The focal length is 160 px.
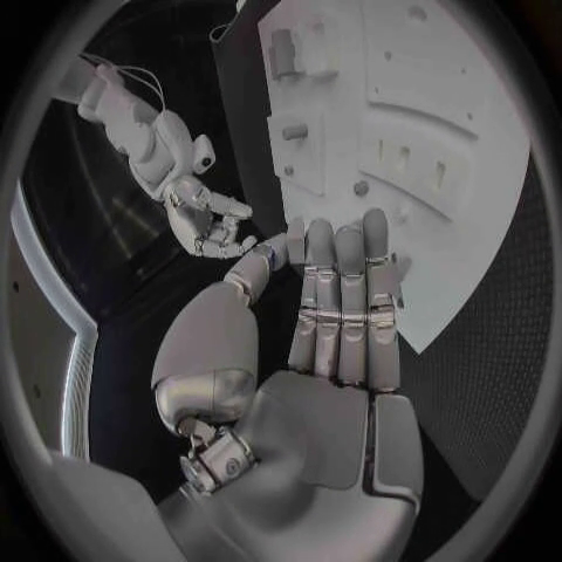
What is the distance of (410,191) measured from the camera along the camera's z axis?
0.399ft

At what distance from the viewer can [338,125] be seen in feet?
0.532

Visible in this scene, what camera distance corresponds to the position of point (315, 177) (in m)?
0.239

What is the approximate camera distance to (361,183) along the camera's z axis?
17.2 centimetres

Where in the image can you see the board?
(468,176)

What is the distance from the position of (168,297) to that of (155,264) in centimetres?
42.8

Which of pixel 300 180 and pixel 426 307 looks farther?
pixel 300 180

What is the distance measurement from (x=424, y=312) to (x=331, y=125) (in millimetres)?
220

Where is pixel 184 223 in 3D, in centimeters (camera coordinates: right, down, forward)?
(-14.3, -6.7, 20.3)

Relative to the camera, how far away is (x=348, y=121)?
5.82 inches

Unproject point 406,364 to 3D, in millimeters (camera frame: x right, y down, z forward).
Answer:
(176, 96, 175)

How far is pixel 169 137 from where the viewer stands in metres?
0.151

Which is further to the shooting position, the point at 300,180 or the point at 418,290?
the point at 300,180

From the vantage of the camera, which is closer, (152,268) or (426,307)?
(426,307)

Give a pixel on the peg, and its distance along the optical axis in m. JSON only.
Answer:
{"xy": [294, 131], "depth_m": 0.191}

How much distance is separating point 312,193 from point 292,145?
79 mm

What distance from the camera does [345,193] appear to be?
20.8 cm

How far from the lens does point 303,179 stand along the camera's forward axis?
0.265 m

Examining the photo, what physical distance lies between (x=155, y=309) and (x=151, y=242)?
1.583 ft
